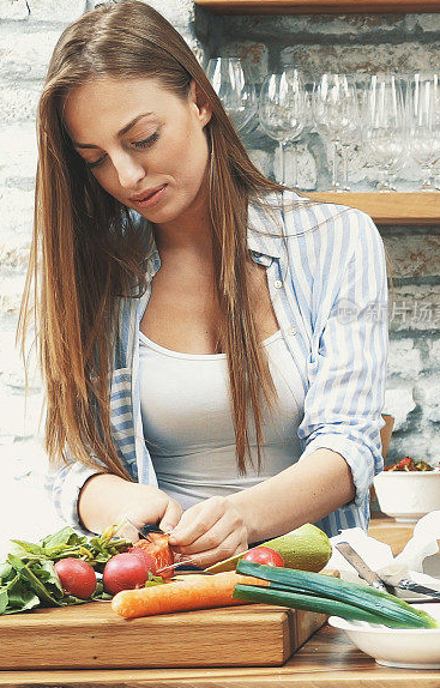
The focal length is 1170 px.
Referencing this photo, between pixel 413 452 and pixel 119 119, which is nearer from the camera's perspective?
pixel 119 119

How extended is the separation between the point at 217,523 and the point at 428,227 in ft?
5.51

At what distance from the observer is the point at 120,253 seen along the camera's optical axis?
1.95 m

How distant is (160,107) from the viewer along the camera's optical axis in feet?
5.75

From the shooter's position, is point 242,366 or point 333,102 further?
point 333,102

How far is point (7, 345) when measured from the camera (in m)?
2.69

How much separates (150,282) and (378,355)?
0.41 meters

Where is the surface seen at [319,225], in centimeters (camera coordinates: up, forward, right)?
(19, 188, 16)

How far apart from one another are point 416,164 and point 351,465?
4.03 feet

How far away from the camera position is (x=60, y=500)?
71.3 inches

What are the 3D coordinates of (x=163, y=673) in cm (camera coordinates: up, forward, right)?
(-30, 107, -5)

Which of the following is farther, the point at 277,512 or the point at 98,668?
the point at 277,512

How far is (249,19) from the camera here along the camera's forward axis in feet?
9.80

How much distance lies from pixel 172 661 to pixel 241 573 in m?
0.10

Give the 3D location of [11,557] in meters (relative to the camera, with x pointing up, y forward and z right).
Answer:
(-0.22, 1.19, -0.21)

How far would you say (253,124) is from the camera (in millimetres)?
2836

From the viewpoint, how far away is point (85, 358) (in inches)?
72.8

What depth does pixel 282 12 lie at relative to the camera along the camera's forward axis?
2940 mm

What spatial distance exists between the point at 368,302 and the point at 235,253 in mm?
226

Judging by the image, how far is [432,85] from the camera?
8.84 ft

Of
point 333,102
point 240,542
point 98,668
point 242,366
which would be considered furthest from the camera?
point 333,102

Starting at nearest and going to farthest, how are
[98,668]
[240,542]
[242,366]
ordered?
1. [98,668]
2. [240,542]
3. [242,366]

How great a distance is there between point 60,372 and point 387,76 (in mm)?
1513
